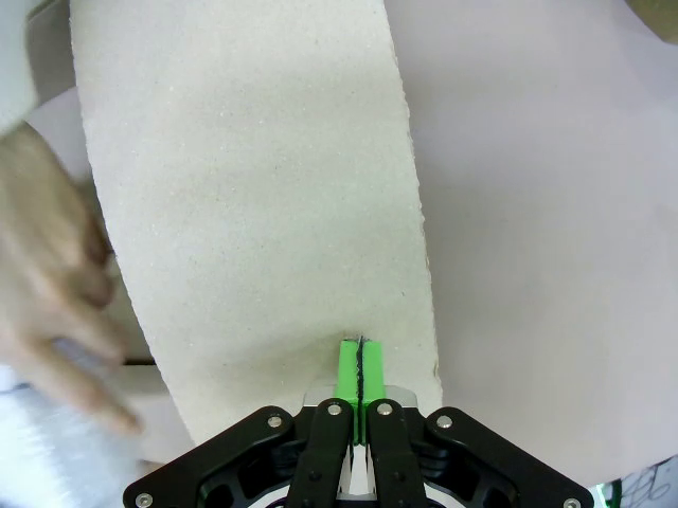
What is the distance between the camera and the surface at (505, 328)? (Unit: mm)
233
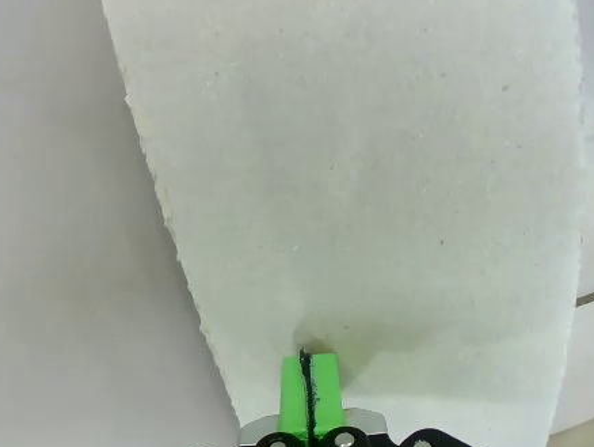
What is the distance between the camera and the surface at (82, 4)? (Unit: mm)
175
